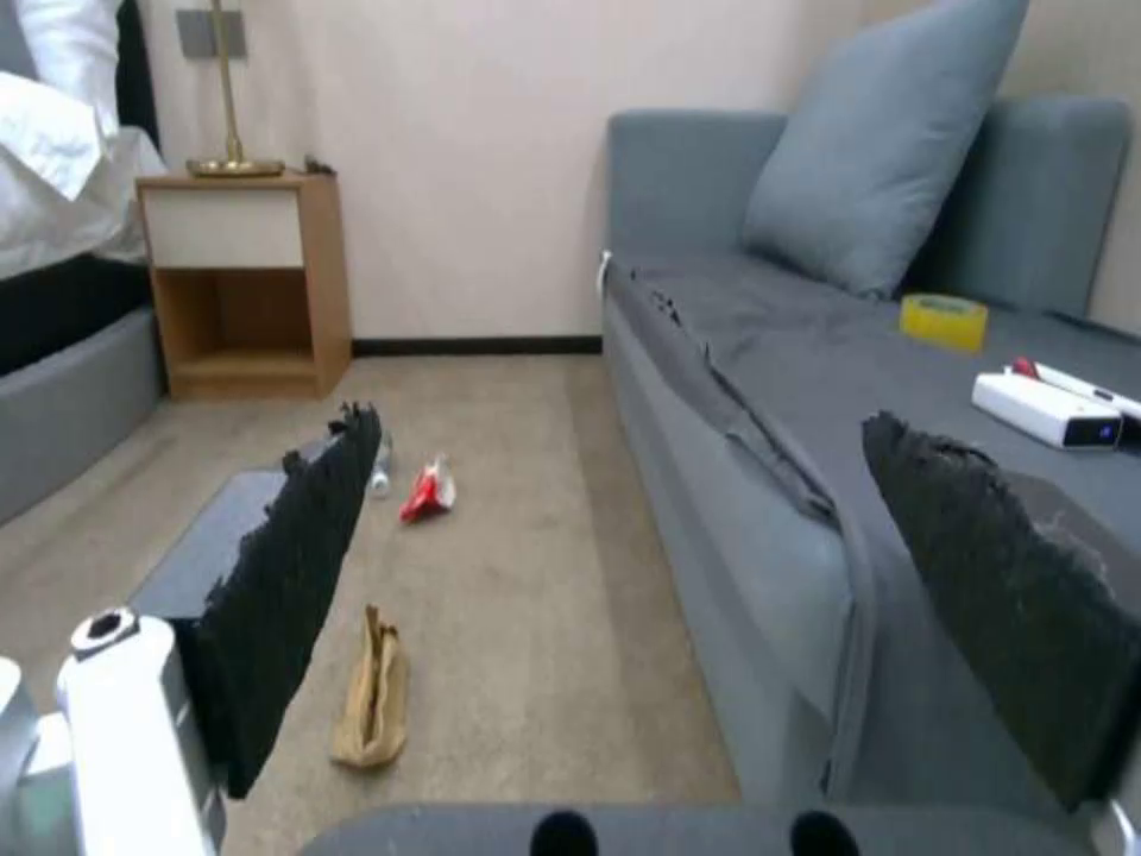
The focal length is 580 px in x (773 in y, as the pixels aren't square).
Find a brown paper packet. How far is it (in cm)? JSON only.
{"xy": [370, 735], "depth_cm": 68.3}
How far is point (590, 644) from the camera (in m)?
0.860
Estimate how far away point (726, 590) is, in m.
0.670
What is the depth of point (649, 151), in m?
1.681
